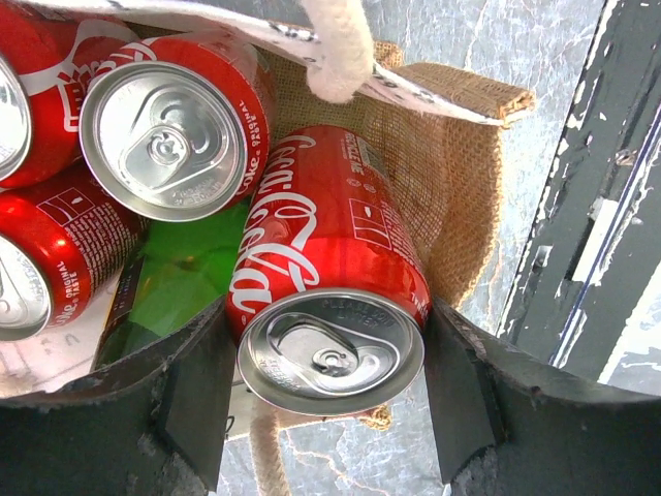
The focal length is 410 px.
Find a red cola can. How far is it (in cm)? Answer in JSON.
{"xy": [328, 302], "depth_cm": 10.7}
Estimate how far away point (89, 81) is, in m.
0.146
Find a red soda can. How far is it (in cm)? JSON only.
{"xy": [67, 235], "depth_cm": 15.8}
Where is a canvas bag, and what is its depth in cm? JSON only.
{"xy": [448, 103], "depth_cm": 10.2}
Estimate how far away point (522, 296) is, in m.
0.325
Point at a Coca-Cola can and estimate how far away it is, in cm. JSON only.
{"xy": [178, 113], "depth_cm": 12.6}
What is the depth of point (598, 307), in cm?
33.5
